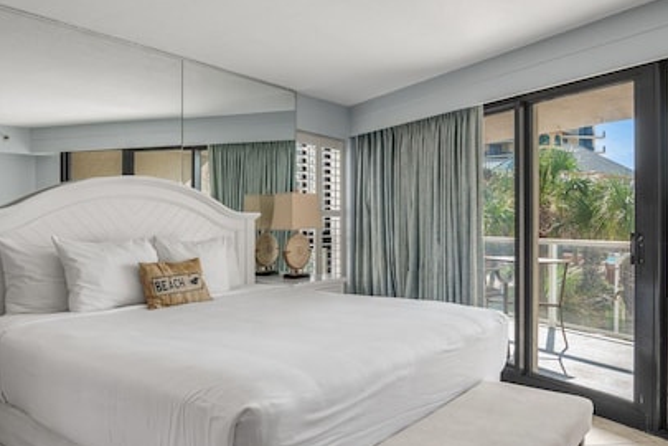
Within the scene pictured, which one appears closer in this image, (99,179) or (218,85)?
(99,179)

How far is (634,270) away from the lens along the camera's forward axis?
3.03 m

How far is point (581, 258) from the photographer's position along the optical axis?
11.2 ft

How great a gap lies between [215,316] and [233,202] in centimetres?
171

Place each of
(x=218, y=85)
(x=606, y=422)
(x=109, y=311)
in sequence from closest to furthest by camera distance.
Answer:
(x=109, y=311)
(x=606, y=422)
(x=218, y=85)

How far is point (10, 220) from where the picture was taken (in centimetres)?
272

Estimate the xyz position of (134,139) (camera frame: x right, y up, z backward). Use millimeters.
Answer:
(-1355, 561, -3411)

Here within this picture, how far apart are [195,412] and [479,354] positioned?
1.44m

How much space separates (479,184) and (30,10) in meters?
3.19

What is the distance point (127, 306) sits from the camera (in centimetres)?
273

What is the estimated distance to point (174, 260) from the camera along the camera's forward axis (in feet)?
10.0

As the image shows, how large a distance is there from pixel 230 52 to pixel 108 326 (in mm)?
2209

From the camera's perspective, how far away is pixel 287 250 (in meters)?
4.24

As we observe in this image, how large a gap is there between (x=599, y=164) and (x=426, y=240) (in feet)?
5.02

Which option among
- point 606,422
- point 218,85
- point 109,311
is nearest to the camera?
point 109,311

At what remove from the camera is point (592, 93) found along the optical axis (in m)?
3.33

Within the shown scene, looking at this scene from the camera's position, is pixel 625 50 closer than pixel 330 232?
Yes

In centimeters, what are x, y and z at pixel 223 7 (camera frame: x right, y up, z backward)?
(-63, 122, -289)

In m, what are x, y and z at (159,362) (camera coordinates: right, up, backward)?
(-0.57, -0.46, -1.62)

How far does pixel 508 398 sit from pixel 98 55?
10.1ft

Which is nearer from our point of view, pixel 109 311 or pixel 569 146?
pixel 109 311

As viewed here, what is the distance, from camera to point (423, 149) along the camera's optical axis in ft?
14.6

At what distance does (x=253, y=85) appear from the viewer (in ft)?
14.1
